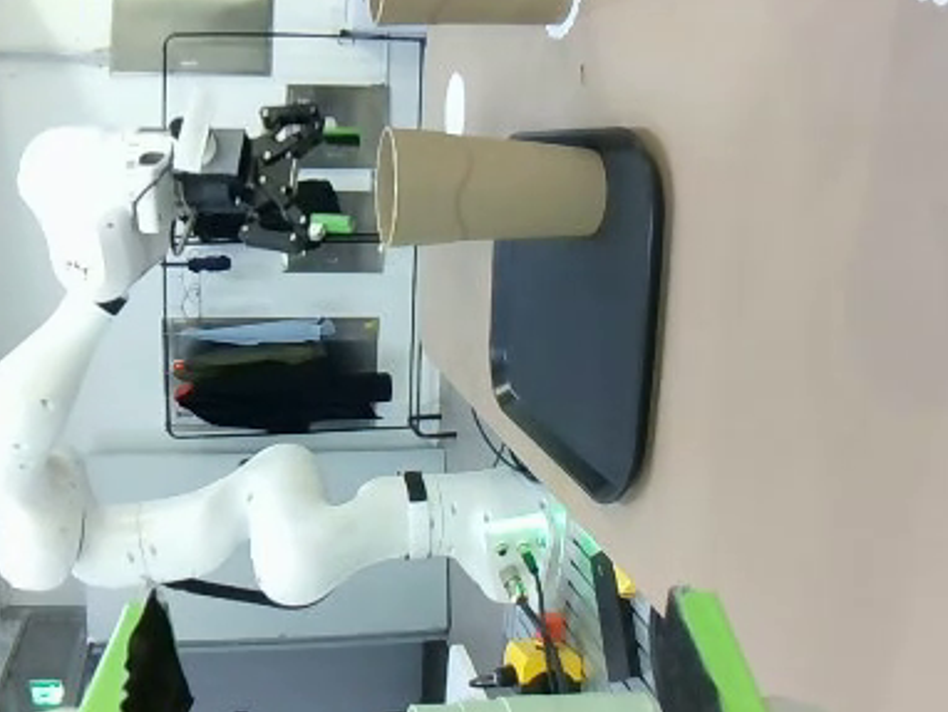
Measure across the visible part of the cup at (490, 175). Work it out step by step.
True span ≈ 7.2 cm
Endpoints: (490, 137), (490, 239)
Apparent span = 239 - 137 = 102 px
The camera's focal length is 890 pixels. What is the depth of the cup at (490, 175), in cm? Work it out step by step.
Depth = focal length * true span / apparent span = 890 * 7.2 / 102 = 62.8 cm
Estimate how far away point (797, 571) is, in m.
0.41
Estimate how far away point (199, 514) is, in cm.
111.7
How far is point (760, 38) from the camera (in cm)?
42.7
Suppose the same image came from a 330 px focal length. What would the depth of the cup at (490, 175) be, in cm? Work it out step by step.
Depth = focal length * true span / apparent span = 330 * 7.2 / 102 = 23.3 cm
